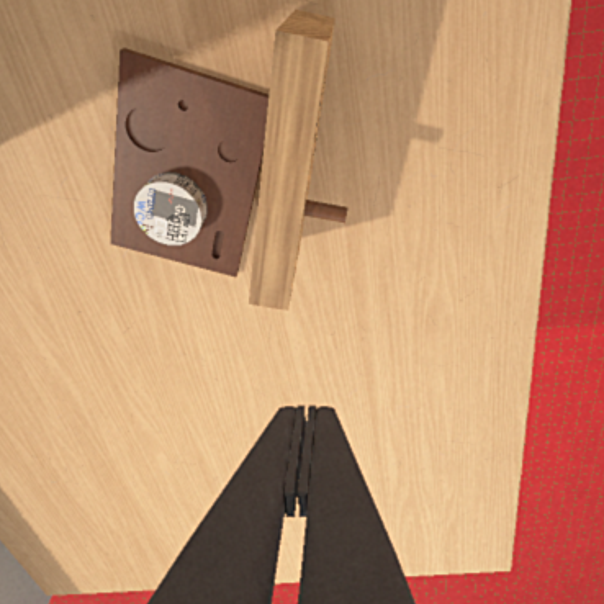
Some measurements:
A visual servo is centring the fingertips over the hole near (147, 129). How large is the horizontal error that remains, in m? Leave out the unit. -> 0.148
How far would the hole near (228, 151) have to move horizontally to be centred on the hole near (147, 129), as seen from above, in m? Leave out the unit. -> 0.062
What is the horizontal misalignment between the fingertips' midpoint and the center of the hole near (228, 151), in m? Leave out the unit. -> 0.095
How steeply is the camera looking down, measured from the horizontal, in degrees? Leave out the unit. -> 58
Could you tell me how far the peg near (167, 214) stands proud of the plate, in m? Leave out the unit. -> 0.023
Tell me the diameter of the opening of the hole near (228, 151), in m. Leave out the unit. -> 0.017
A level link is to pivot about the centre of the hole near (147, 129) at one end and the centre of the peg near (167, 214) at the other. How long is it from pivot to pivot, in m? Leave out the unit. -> 0.059
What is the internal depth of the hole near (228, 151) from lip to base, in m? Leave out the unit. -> 0.003
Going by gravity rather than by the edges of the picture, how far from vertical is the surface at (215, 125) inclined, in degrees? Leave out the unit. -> 90
